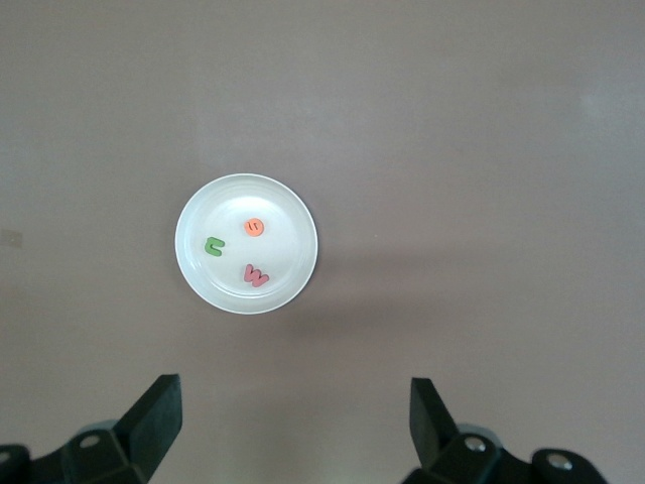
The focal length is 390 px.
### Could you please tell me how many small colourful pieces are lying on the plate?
There are three small colourful pieces on the plate.

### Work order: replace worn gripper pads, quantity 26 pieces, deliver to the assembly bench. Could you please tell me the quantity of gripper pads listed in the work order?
26 pieces

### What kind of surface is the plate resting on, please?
A plain, smooth greyish-beige surface

### How far off is point (409, 140) from point (554, 273)? Measure in inches.
about 11.6 in

### Q: distance between the table at pixel (484, 121) and point (404, 408)? Measure in inches.
about 17.4 in

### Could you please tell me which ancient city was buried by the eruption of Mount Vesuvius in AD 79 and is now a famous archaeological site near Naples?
Pompeii

### How far apart, point to point, are point (625, 331) and the beige plate at pixel (286, 212)? Measure in inches.
about 21.3 in

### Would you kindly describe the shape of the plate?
The plate is round.

